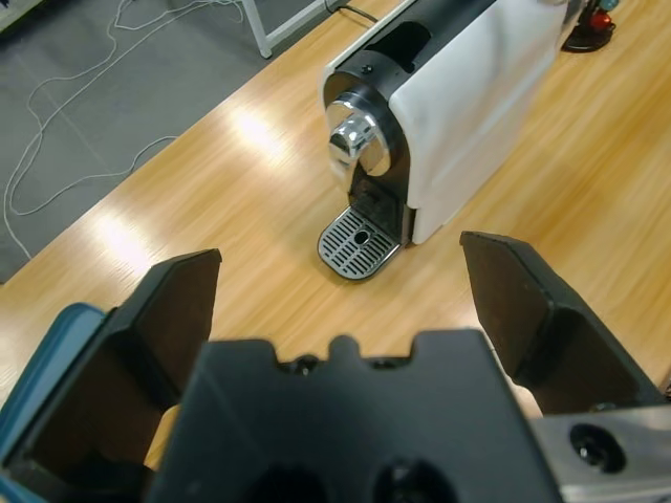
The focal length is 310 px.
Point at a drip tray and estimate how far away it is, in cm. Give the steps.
Pixel: (354, 248)
Endpoints: (329, 226), (380, 268)
Span in the image = sqrt((380 - 329)**2 + (268 - 226)**2) = 66 px
Real span ~ 8.3 cm
Distance from the camera = focal length * real span / span in the image = 310 * 8.3 / 66 = 39.0 cm
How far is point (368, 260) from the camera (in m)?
0.361
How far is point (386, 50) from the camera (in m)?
0.205
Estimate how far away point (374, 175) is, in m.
0.280
